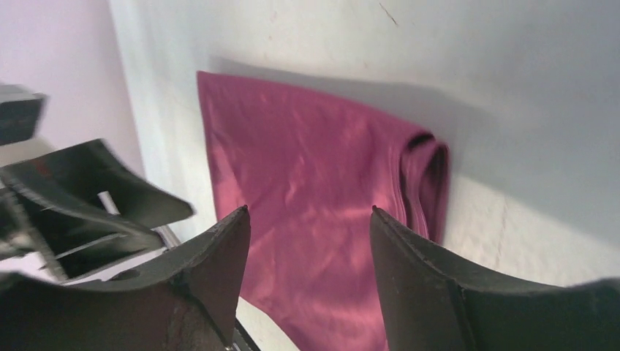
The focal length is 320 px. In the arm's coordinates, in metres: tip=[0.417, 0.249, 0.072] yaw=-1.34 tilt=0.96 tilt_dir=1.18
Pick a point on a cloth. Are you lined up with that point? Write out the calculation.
Cloth: at (315, 157)
Where the gripper would land if lowered straight down: (380, 181)
Error right in the image ≈ -0.058 m
Error up in the image ≈ -0.001 m
Image right, in the arm's axes = (cos(yaw), sin(yaw)) = (cos(-1.34), sin(-1.34)) = (0.229, -0.973)
Image up, in the arm's axes = (-sin(yaw), cos(yaw)) = (0.973, 0.229)
Move = error right × image right + error up × image up = -0.058 × (0.229, -0.973) + (-0.001) × (0.973, 0.229) = (-0.014, 0.056) m
Goal = tip + move = (0.417, 0.249) + (-0.014, 0.056) = (0.403, 0.305) m
Distance to move = √((-0.014)² + 0.056²) = 0.058 m
Lined up (within 0.02 m)? 0.058 ≥ 0.02, so no
